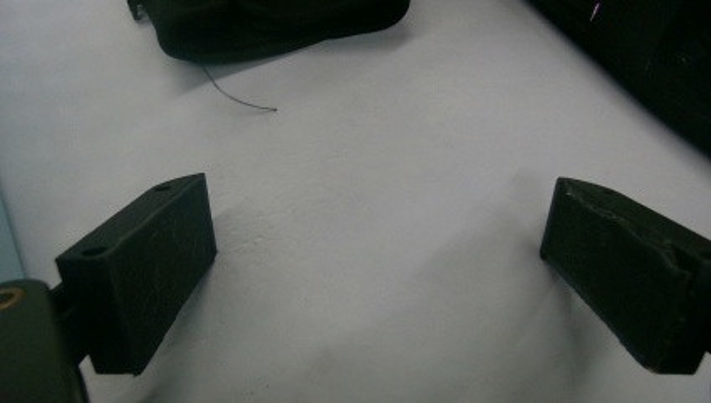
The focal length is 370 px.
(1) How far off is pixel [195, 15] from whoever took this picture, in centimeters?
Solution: 11.1
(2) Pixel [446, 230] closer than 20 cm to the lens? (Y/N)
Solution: Y
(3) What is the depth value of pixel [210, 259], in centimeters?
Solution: 9.4
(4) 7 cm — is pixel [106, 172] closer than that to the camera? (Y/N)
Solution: N
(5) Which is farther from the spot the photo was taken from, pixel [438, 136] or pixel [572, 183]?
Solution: pixel [438, 136]
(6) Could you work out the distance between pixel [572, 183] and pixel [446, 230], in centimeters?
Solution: 3.3
